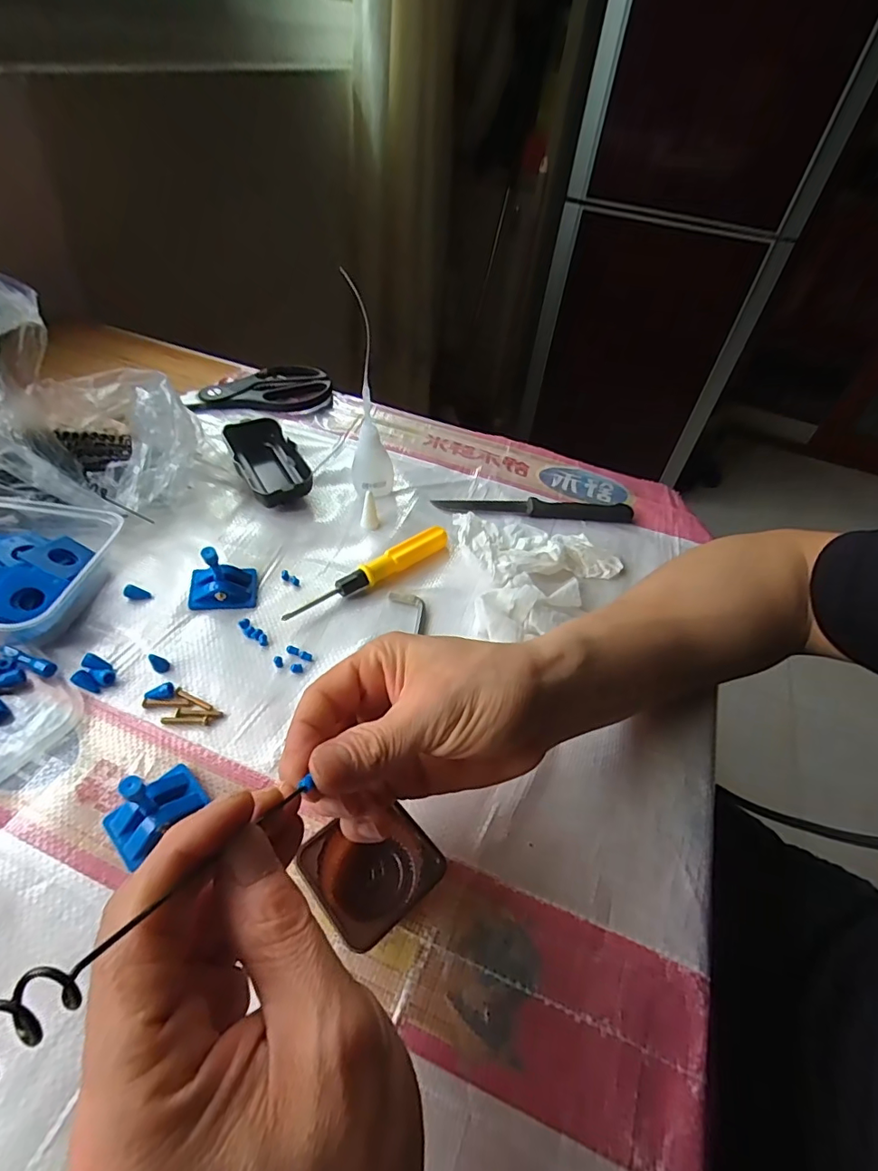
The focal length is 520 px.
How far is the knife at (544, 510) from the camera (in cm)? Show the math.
Edge pixels: (432, 502), (633, 515)
Physical span across the view: about 17.9 cm
Span in pixels = sqrt((633 - 432)^2 + (515 - 502)^2) = 201 px
Depth = focal length * physical span / span in pixels = 520 * 17.9 / 201 = 46.3 cm
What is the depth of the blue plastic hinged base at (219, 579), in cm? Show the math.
Edge pixels: (191, 579), (259, 579)
Physical span across the view: about 4.7 cm
Span in pixels = 259 - 191 = 68 px
Depth = focal length * physical span / span in pixels = 520 * 4.7 / 68 = 35.9 cm
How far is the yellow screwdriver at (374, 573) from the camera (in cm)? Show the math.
Edge pixels: (285, 620), (445, 531)
Physical span across the view: about 13.8 cm
Span in pixels = sqrt((445 - 285)^2 + (620 - 531)^2) = 183 px
Depth = focal length * physical span / span in pixels = 520 * 13.8 / 183 = 39.2 cm
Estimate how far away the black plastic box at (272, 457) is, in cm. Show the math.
Edge pixels: (241, 421), (293, 503)
Physical span across the view: about 8.6 cm
Span in pixels = sqrt((293 - 241)^2 + (503 - 421)^2) = 97 px
Depth = focal length * physical span / span in pixels = 520 * 8.6 / 97 = 46.1 cm
